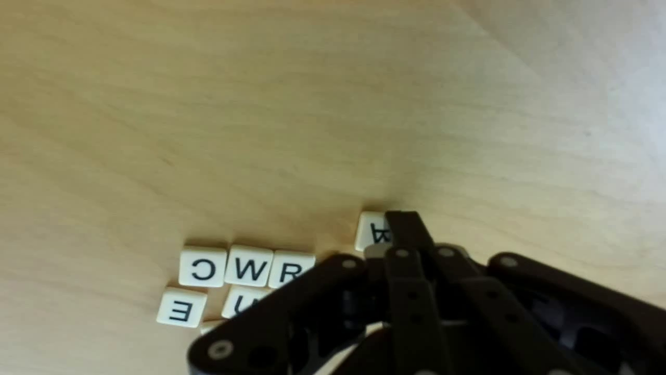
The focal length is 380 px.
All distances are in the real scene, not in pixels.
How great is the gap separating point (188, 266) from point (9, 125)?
0.079 metres

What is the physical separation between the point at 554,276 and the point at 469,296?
0.034m

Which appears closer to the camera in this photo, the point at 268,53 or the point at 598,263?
the point at 268,53

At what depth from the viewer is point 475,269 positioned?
4.71 inches

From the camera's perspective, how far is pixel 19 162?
0.136 meters

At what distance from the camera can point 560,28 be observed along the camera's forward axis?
148mm

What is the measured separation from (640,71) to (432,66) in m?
0.094

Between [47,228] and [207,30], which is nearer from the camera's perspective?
[207,30]

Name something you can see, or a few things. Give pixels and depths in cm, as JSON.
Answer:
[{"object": "white letter tiles", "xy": [250, 266], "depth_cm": 16.7}]

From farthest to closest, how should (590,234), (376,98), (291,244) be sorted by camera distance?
1. (590,234)
2. (291,244)
3. (376,98)

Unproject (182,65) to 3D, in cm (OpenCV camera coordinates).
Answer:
(-5.2, -4.3, 13.1)

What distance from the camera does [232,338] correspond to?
0.088 metres

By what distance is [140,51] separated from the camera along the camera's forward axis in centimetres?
12.7

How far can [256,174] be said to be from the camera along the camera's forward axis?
0.153m

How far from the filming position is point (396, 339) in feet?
0.262

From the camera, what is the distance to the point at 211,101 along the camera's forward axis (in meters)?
0.138

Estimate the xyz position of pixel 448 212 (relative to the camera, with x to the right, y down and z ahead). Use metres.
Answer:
(0.053, 0.010, 0.178)
